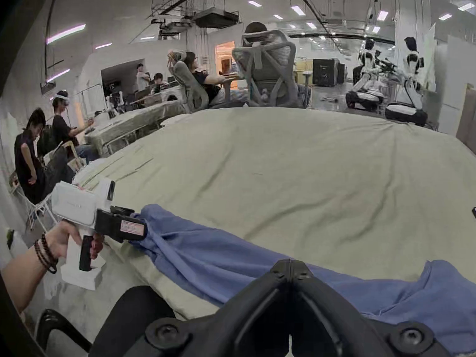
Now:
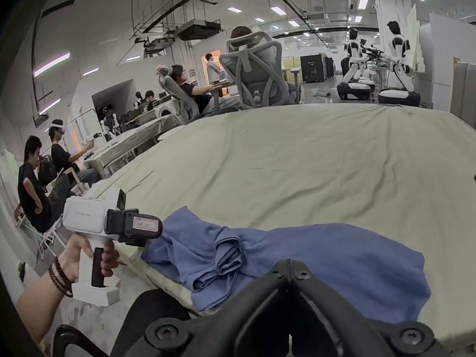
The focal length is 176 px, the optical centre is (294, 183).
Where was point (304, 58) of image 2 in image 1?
[317, 61]
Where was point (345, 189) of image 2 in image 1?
[345, 209]
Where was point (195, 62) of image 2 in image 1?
[208, 51]
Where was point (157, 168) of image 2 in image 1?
[156, 157]
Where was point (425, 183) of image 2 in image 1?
[423, 211]
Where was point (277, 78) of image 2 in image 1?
[287, 79]
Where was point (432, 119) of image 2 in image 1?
[438, 143]
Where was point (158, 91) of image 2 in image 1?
[167, 74]
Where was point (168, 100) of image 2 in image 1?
[176, 86]
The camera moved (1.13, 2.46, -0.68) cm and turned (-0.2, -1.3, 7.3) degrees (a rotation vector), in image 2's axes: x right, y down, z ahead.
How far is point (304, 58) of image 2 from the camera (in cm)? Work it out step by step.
Same point in image 1: (317, 61)
Lens distortion: too large to triangulate
Depth ≈ 604.3 cm
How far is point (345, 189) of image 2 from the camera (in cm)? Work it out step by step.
Same point in image 1: (345, 209)
Lens distortion: small
With the camera's turn undone = (345, 209) rotated by (0.2, 1.3, -7.3) degrees = (352, 202)
Disparity in y = 202 - 189 = 13 px
Pixels from centre = 202 - 183 = 19 px
Depth = (focal length × move down - pixels from centre × move ahead) / disparity = (176 × 2.46 - 19 × (-0.68)) / 13 = (432.96 - (-12.92)) / 13 = 445.88 / 13 = 34.3 cm
